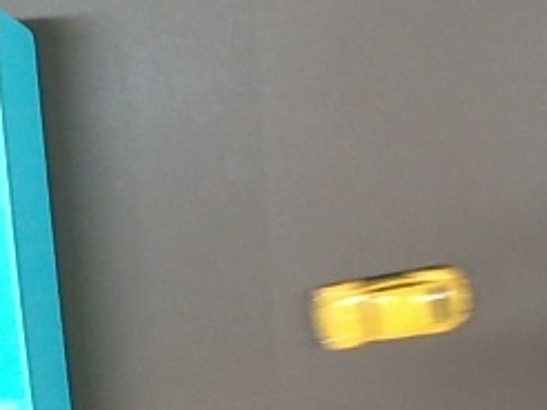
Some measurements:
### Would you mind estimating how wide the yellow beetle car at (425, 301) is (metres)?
about 0.047 metres

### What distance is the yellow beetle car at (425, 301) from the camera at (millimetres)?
about 619 millimetres

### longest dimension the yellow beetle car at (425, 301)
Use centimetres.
about 11.4 centimetres

